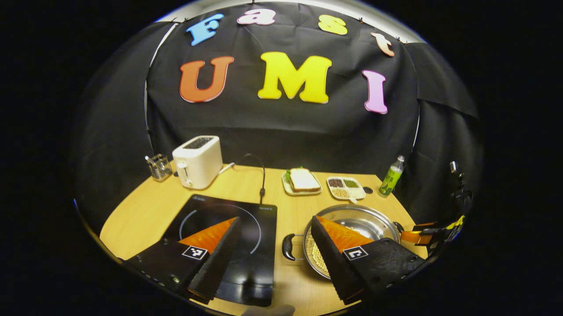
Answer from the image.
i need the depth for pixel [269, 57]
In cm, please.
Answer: 49.6
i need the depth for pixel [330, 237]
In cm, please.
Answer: 9.9
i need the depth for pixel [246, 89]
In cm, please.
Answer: 56.8
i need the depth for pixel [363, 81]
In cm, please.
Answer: 53.3
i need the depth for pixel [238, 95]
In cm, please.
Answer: 57.8
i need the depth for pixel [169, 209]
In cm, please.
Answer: 32.7
